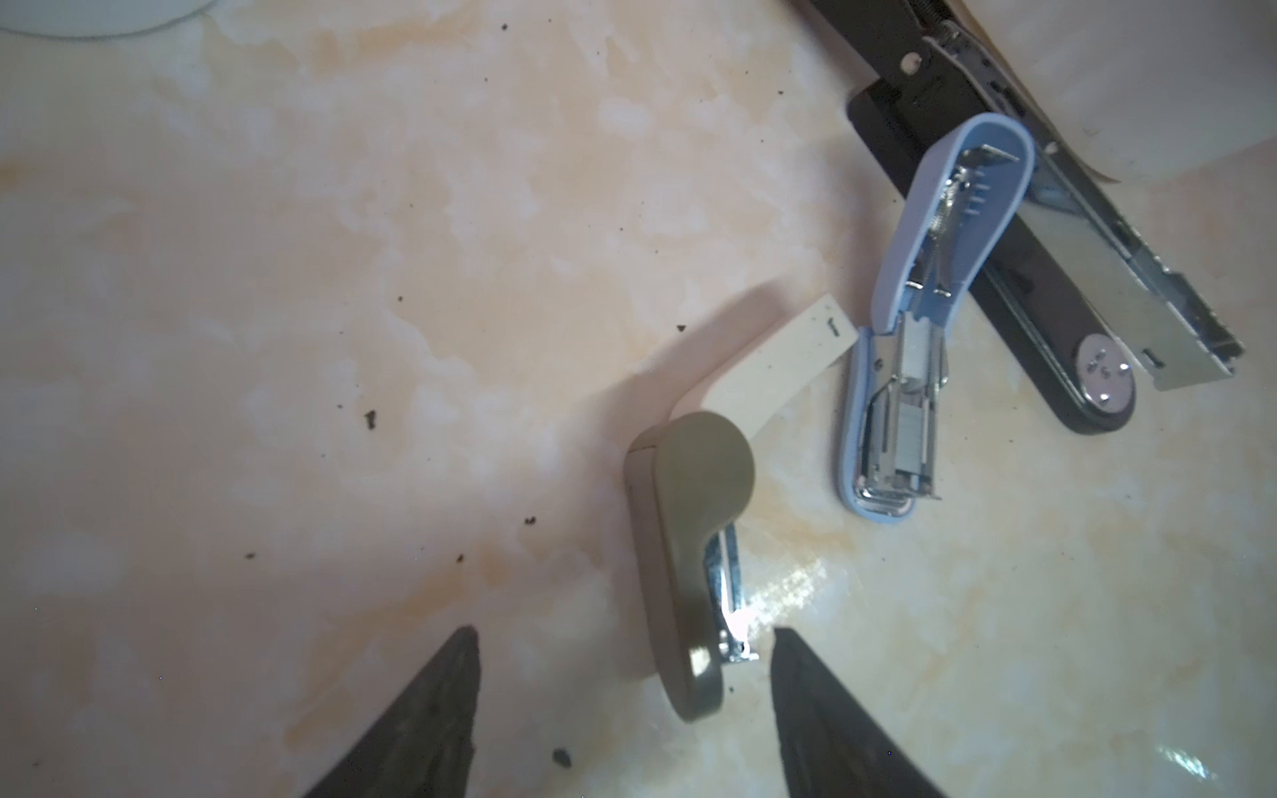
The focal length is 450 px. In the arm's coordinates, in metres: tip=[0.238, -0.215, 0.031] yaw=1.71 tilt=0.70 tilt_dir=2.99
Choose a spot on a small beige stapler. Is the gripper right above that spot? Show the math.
Small beige stapler: at (689, 461)
Where the gripper would land: (594, 622)
Error right in the picture: about 0.017 m
Error up in the picture: about 0.039 m
Picture right, in the arm's axes = (cos(yaw), sin(yaw)) = (cos(1.71), sin(1.71)) = (-0.139, 0.990)
Picture up, in the arm's axes = (-sin(yaw), cos(yaw)) = (-0.990, -0.139)
Move = error right * picture right + error up * picture up = 0.017 * (-0.139, 0.990) + 0.039 * (-0.990, -0.139) = (-0.041, 0.011) m
Target = tip + move = (0.238, -0.215) + (-0.041, 0.011) = (0.197, -0.204) m
Distance to move = sqrt((-0.041)^2 + 0.011^2) = 0.042 m
Lined up (within 0.02 m)? 0.042 >= 0.02, so no
